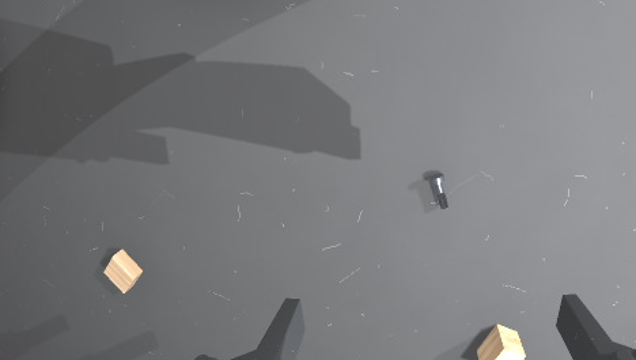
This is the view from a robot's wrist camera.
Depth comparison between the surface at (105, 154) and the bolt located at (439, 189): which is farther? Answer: I'd go with the surface at (105, 154).
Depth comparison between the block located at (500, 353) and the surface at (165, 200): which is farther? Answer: I'd go with the surface at (165, 200).
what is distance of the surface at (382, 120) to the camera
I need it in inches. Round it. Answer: 10in.
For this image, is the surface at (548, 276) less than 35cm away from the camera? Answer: yes
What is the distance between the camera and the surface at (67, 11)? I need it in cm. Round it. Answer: The surface at (67, 11) sits about 30cm away.
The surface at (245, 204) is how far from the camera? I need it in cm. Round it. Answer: It's 31cm away.
